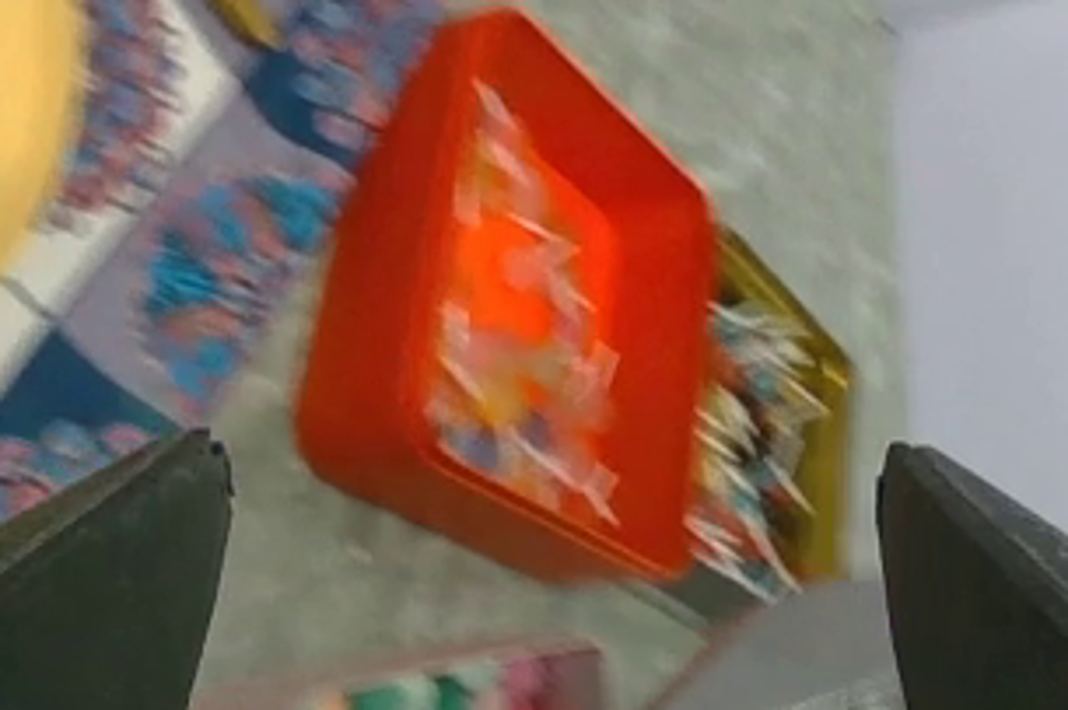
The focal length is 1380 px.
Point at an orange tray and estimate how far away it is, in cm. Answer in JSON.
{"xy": [365, 403], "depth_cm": 45.7}
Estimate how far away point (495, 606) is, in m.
0.56
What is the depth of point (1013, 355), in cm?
101.8
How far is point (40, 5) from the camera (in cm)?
39.2
